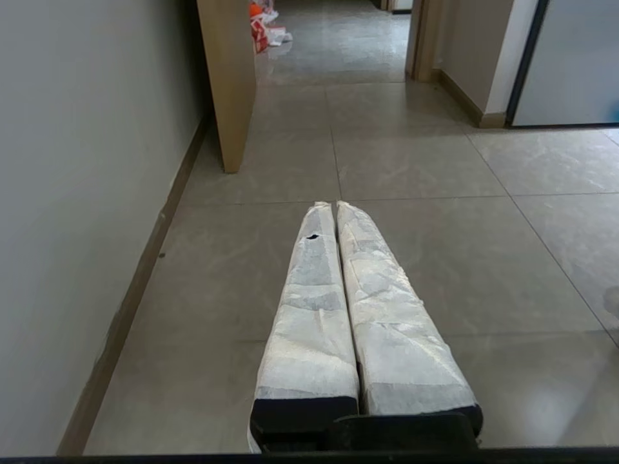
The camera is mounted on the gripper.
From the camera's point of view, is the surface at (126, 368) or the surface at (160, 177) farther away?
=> surface at (160, 177)
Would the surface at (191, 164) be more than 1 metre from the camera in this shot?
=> Yes.
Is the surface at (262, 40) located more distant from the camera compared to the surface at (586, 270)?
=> Yes.
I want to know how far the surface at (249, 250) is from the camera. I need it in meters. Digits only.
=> 1.31
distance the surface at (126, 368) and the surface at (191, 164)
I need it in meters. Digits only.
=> 0.97
